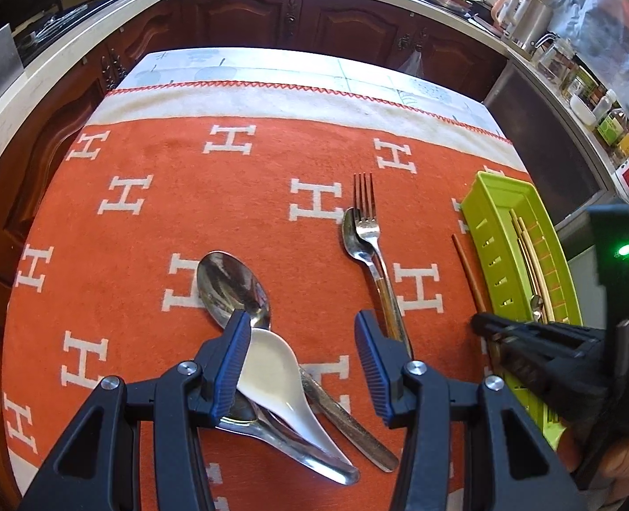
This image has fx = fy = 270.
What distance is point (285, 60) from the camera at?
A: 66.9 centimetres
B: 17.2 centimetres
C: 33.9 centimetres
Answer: C
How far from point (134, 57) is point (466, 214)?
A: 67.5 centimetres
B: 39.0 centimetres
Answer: A
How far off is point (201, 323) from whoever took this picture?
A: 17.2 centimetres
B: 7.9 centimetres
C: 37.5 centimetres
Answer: A
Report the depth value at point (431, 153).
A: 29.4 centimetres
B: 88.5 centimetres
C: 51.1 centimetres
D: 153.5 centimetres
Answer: A
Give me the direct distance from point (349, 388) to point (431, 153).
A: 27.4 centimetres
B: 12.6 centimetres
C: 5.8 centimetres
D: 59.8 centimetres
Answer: A
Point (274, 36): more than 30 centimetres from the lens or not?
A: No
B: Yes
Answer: B
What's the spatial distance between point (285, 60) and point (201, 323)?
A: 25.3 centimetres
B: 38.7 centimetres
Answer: B
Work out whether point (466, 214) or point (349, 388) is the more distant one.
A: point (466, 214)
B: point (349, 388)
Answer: A
